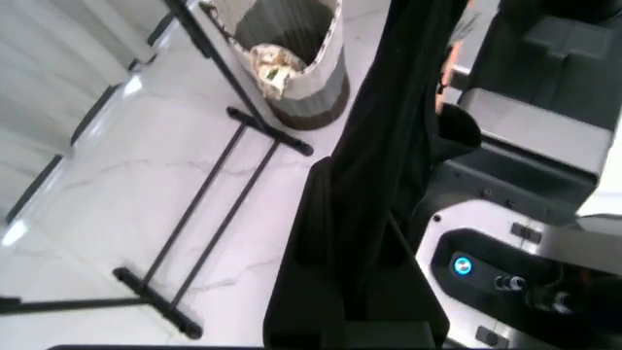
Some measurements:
Q: how far away is the spot at (235, 192) from the camera in this shot
[1] 59 cm
[2] 163 cm
[3] 83 cm
[4] 116 cm
A: [4]
Q: Which object, the spot at (303, 174) or the spot at (462, 233), has more distance to the camera?
[1] the spot at (303, 174)
[2] the spot at (462, 233)
A: [1]
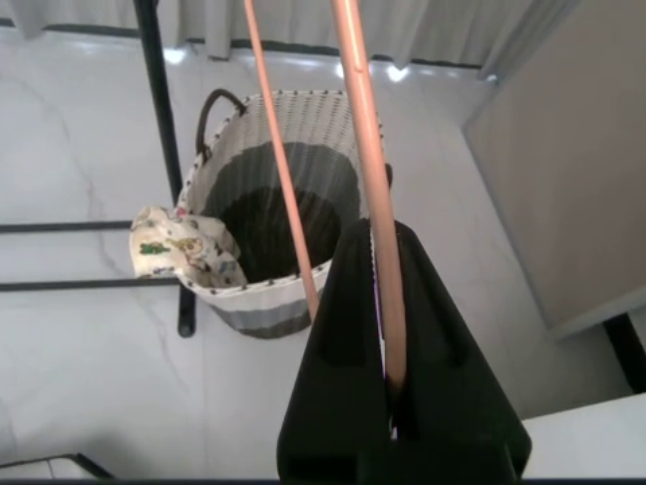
Q: how far away is the spot at (242, 111) from the camera in this shot
[1] 83 cm
[2] 165 cm
[3] 41 cm
A: [1]
Q: Which object, the spot at (434, 111) or the spot at (534, 341), has more distance to the camera?
[1] the spot at (534, 341)
[2] the spot at (434, 111)
A: [2]
